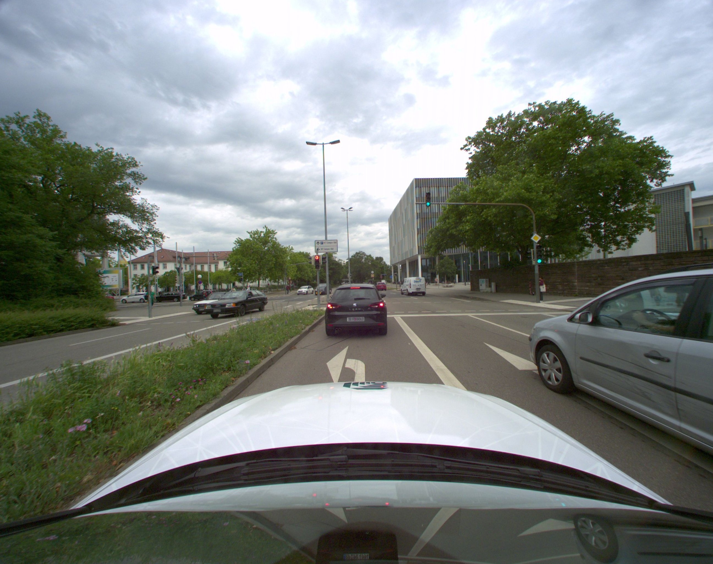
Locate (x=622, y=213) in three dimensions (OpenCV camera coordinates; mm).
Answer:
(19990, -5027, 20447)

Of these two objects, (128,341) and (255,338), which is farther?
(128,341)

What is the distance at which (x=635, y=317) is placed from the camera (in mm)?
2587

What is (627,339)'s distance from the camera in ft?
8.36

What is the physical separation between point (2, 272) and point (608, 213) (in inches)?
1743

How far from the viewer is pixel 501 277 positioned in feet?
82.2

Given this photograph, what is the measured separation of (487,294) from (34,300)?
31.7 m

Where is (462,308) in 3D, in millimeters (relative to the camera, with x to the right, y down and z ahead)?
(5252, 1439, 13812)

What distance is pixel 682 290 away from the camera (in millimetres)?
2254

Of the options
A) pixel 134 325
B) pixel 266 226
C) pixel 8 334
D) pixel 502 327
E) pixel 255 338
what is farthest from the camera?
pixel 266 226

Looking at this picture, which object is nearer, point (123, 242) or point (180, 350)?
point (180, 350)

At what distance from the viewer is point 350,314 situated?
696 centimetres

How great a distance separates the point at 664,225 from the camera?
38130 millimetres

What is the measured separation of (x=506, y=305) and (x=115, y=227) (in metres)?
37.1

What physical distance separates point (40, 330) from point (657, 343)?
16.7m

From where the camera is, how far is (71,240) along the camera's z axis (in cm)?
2208

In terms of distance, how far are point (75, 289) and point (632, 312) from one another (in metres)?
27.9

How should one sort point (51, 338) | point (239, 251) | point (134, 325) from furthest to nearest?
point (239, 251) → point (134, 325) → point (51, 338)

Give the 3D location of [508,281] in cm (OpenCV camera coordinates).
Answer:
(1323, 8, 2406)

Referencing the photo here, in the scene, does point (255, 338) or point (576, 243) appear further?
point (576, 243)

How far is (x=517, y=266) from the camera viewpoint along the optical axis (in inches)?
897

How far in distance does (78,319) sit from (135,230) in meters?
21.8

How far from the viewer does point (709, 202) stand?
37856 millimetres
